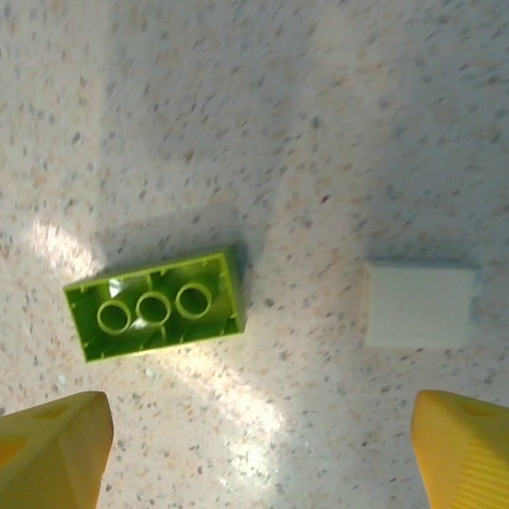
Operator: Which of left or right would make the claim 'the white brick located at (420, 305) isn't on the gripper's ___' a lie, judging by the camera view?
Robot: right
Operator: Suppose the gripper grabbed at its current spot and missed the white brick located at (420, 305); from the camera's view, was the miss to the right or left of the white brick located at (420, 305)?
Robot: left
